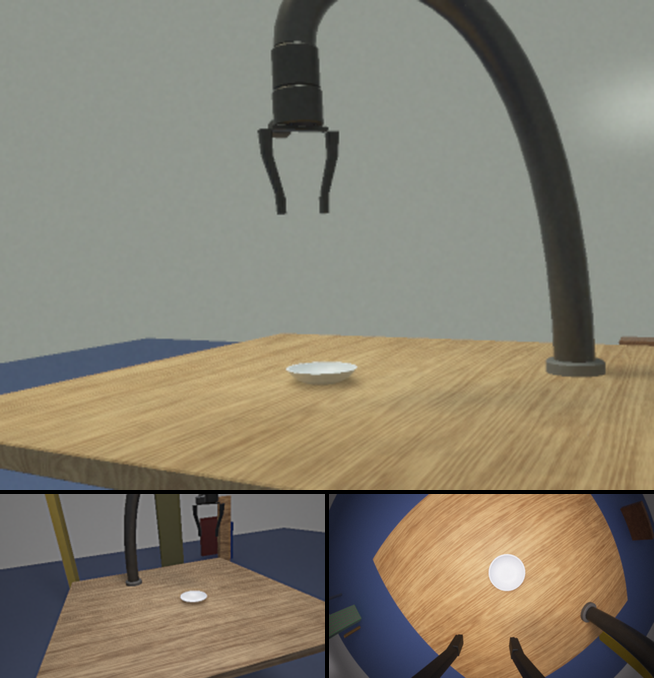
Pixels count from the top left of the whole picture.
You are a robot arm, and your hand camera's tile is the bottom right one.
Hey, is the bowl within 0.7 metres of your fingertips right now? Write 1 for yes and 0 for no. 1
